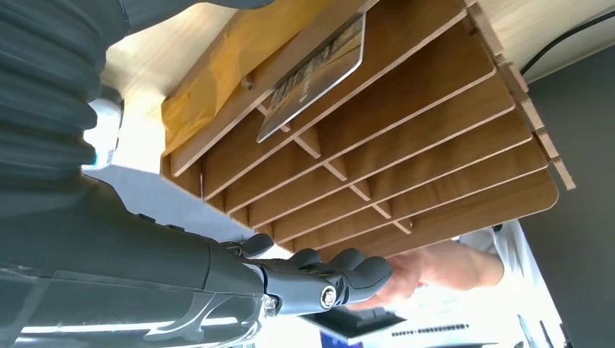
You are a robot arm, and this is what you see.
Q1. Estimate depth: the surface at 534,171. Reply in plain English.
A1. It's roughly 17.4 cm from the lens.

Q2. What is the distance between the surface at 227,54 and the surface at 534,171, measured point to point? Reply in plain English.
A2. About 19.1 cm.

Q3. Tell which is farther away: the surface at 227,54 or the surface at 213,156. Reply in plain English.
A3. The surface at 213,156 sits farther back.

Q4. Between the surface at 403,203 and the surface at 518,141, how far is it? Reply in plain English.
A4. roughly 8.3 cm

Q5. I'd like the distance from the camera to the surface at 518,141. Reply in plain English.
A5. Looks like 16.2 cm.

